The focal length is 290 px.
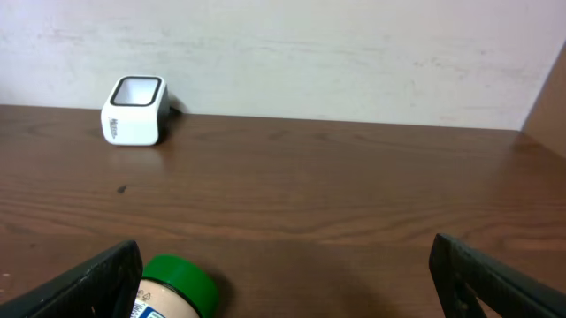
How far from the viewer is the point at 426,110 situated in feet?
1.955

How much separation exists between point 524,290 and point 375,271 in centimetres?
25.0

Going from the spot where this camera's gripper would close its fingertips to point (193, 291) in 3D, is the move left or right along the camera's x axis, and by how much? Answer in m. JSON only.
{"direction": "left", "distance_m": 0.061}

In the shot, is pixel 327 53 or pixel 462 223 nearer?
pixel 462 223

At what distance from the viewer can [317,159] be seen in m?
0.472

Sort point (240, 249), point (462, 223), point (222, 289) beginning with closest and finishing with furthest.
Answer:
1. point (222, 289)
2. point (240, 249)
3. point (462, 223)

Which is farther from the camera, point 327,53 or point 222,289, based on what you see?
point 327,53

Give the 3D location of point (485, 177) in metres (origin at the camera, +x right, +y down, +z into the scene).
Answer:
(0.325, 0.032, 0.451)

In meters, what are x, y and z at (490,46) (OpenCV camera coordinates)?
(0.394, -0.210, 0.533)

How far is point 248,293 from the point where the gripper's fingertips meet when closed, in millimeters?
193

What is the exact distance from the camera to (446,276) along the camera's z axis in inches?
3.44

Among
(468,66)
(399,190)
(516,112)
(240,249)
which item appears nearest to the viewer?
(240,249)

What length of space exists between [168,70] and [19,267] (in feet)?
1.294

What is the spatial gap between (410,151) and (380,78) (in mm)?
158

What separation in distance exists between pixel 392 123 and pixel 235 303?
497mm

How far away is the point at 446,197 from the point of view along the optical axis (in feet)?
1.322

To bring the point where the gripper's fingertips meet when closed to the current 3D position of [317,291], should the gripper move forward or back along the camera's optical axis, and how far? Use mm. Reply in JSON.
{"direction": "forward", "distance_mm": 174}

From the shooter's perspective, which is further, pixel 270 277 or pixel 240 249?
pixel 240 249

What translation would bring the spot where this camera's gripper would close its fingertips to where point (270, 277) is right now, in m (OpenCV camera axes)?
(-0.010, 0.082, 0.183)

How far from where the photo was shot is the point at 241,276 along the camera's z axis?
278mm

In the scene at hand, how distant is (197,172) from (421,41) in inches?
18.25

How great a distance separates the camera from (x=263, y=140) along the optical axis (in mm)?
521

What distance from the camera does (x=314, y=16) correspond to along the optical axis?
507 millimetres

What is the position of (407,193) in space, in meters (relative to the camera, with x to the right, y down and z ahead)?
(0.180, 0.050, 0.406)

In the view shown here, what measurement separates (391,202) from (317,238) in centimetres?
12.9

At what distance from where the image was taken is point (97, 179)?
395mm

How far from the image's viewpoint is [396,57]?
0.542m
